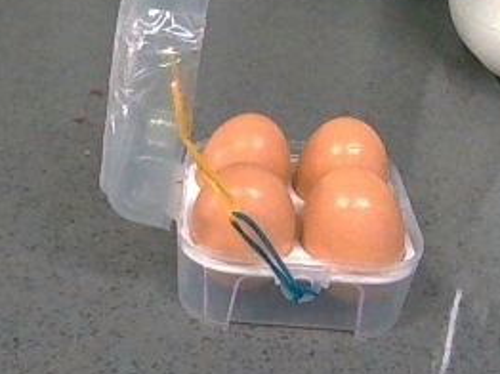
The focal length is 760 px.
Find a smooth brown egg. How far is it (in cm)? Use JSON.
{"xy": [344, 140], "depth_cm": 33.2}
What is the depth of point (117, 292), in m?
0.329
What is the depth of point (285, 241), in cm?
29.6
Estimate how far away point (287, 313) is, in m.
0.308
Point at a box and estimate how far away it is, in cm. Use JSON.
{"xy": [149, 182], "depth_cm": 30.1}
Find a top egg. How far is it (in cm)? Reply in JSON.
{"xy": [250, 138], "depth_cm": 33.2}
